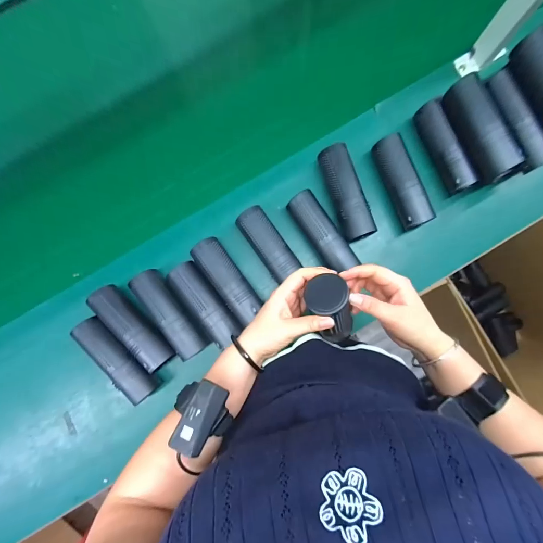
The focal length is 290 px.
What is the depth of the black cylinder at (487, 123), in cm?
47.2
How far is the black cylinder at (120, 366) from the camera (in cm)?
50.4
